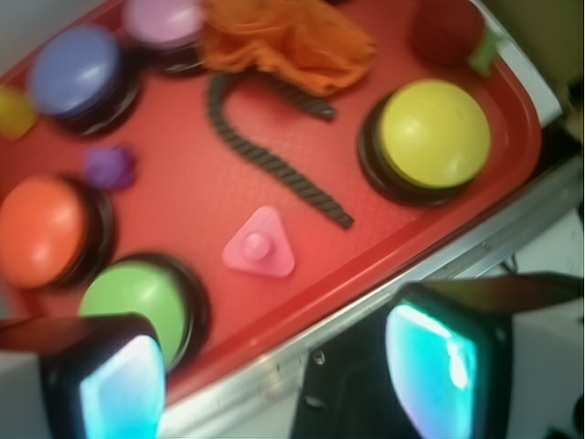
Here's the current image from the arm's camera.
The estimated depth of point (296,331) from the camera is 19.3 cm.
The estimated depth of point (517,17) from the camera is 23.0 cm.
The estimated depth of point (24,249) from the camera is 18.5 cm.
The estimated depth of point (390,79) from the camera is 22.5 cm.
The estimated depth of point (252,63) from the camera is 19.4 cm.
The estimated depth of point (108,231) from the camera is 21.1 cm.
